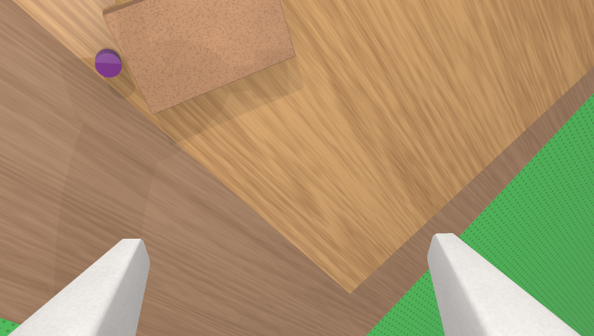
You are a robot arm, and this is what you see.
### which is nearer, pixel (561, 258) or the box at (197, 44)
The box at (197, 44)

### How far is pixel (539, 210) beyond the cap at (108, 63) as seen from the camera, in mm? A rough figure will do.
1606 mm

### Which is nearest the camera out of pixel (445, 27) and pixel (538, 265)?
Pixel (445, 27)

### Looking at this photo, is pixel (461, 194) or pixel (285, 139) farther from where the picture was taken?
Pixel (461, 194)

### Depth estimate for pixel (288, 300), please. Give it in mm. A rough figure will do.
456 mm

